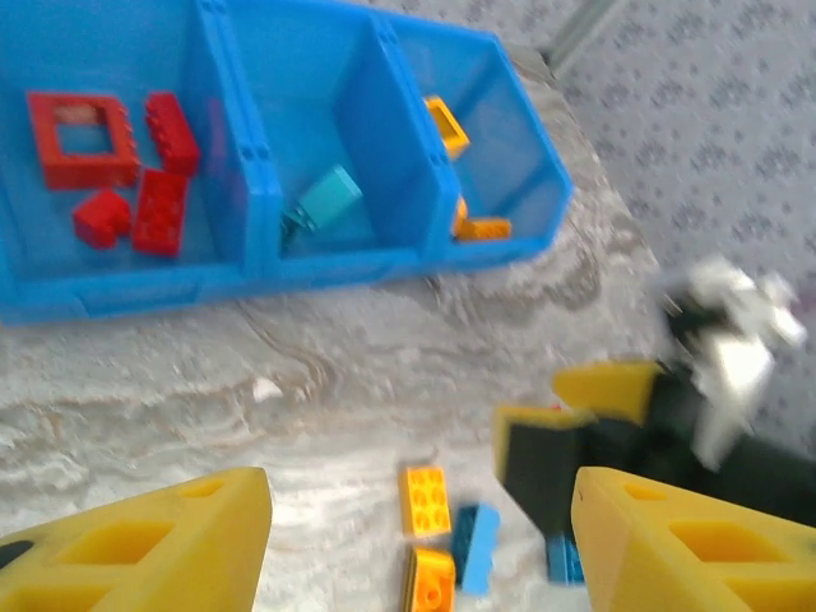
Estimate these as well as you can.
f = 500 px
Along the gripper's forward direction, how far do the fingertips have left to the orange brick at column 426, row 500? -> roughly 21.5 centimeters
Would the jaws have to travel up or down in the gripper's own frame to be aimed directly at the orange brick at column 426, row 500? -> down
